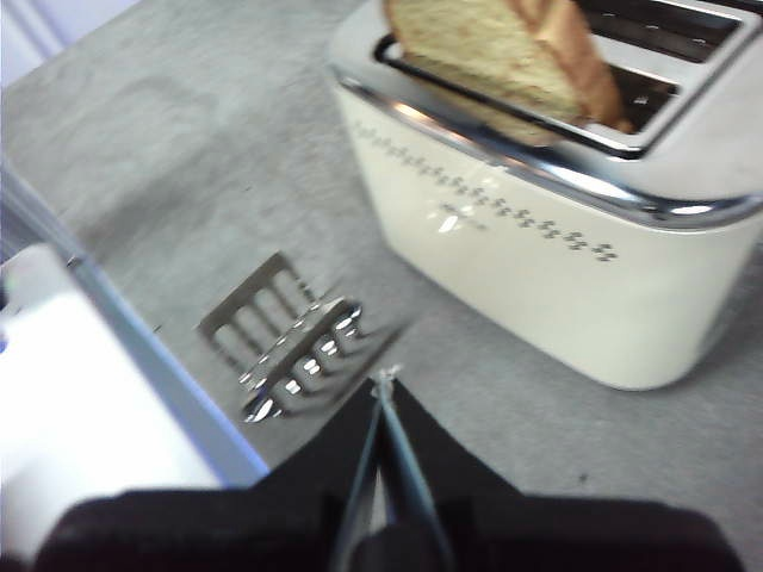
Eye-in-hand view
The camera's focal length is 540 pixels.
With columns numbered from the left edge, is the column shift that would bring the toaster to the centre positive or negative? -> negative
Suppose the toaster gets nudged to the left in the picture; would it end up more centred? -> yes
